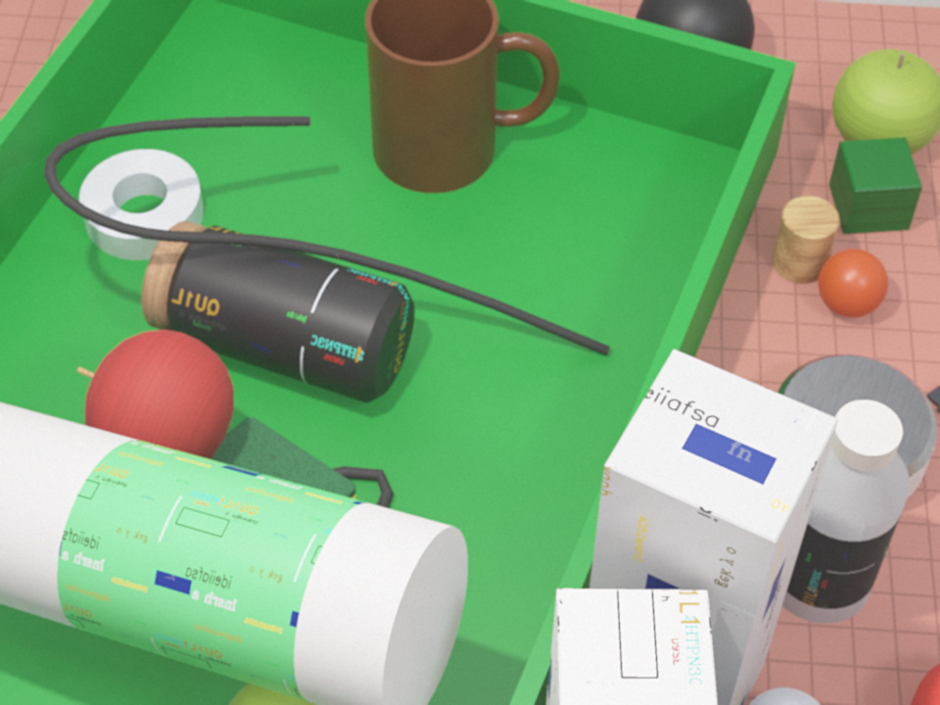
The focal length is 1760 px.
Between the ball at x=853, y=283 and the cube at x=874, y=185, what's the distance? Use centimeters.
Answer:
Around 7 cm.
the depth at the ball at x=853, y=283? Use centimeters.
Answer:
Around 97 cm.
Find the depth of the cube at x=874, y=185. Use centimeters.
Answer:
Around 101 cm.
